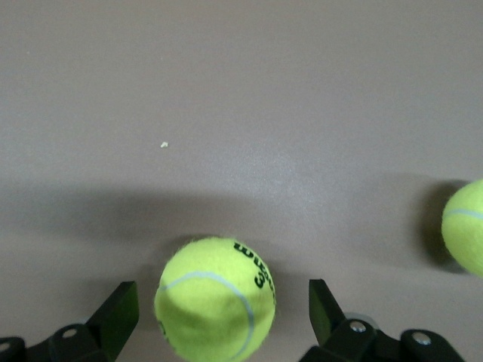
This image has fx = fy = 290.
How far are the fingers' ends from the yellow-green tennis ball at (462,228) (cm)? Round it.
Looks like 15 cm.
